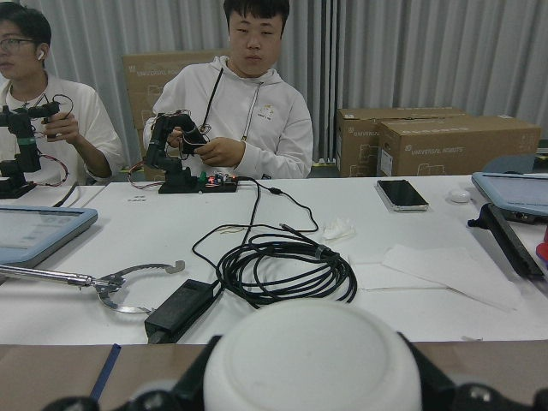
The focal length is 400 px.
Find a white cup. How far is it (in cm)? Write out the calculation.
Position in the image: (312, 354)
Endpoints: (211, 354), (412, 354)
Size in the image = 412 - 211 = 201 px
Physical size ≈ 5.9 cm
Depth = focal length · physical size / size in the image = 400 · 5.9 / 201 = 11.7 cm
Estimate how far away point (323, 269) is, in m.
0.650
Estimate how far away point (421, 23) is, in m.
2.955
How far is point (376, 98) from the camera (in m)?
3.176
